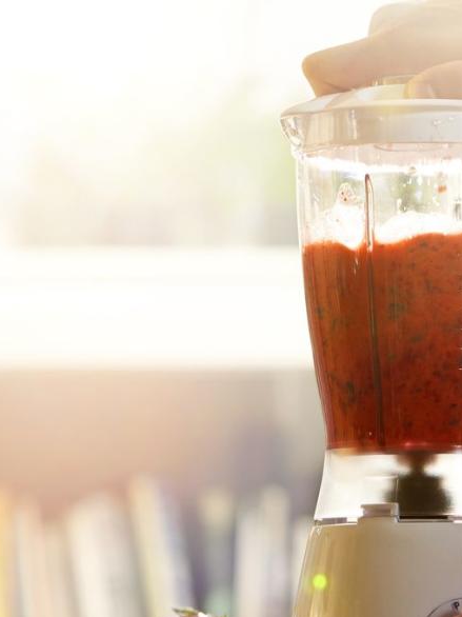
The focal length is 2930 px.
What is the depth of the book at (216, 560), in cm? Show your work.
Endpoints: (216, 488), (216, 615)
Real span ≈ 14.5 cm
Apparent span = 615 − 488 = 127 px
Distance from the camera = focal length × real span ÷ apparent span = 2930 × 14.5 ÷ 127 = 334.5 cm
